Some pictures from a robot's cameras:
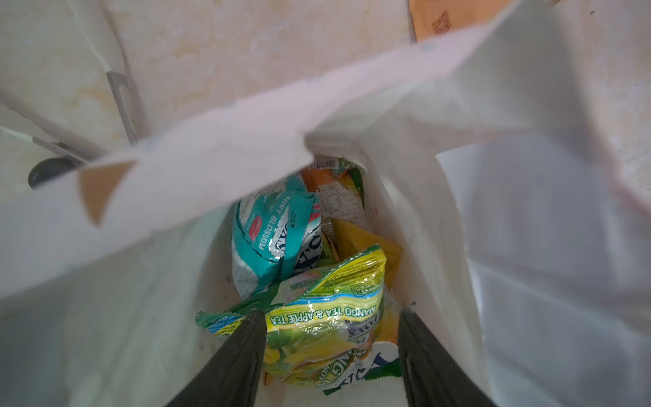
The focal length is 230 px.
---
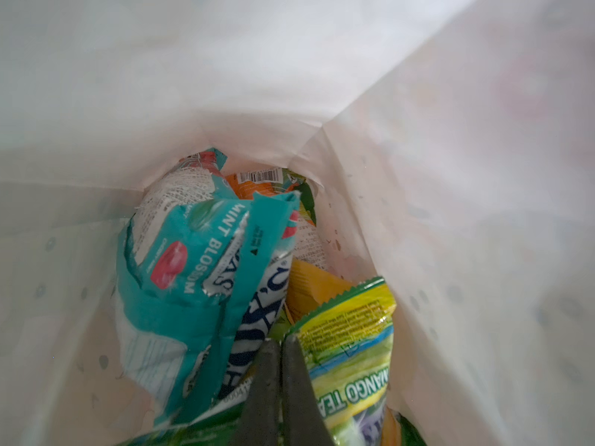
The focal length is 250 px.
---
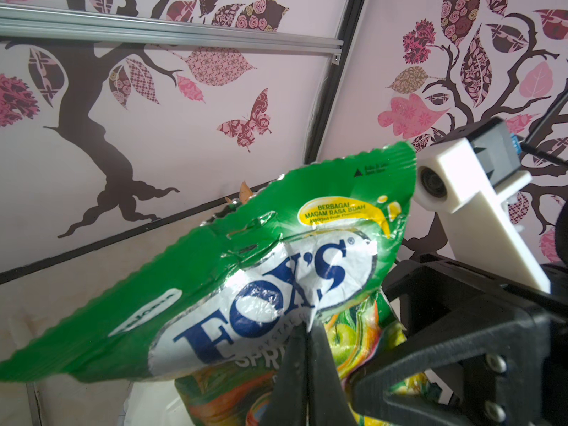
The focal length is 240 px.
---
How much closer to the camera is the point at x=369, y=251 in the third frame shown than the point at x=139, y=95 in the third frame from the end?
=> 7.3 inches
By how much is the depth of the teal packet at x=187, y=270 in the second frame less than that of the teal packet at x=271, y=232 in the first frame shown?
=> 2.8 inches
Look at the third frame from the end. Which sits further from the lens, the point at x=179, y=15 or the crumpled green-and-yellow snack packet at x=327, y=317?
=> The point at x=179, y=15
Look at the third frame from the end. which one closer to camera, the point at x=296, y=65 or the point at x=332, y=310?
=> The point at x=332, y=310
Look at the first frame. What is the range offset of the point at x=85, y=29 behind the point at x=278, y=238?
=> 3.4 inches
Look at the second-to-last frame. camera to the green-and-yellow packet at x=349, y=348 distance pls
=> 3.9 inches
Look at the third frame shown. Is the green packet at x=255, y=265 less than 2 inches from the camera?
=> No
